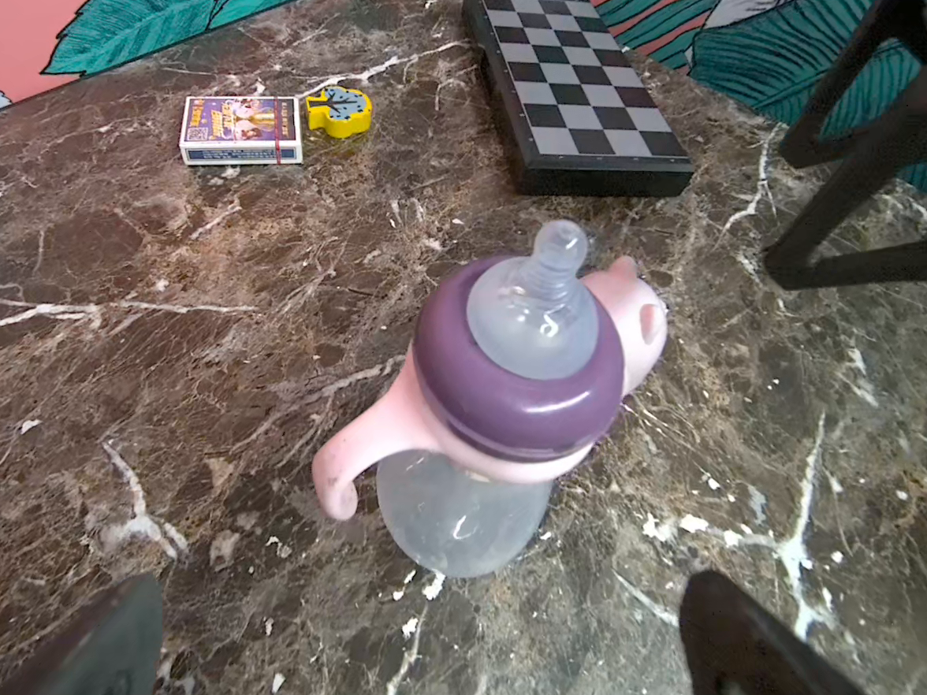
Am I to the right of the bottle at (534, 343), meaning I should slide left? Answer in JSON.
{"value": false}
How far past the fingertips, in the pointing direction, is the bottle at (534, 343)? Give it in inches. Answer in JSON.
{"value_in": 2.5}
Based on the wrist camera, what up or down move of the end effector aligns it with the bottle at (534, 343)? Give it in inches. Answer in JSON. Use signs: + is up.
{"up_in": 0.4}
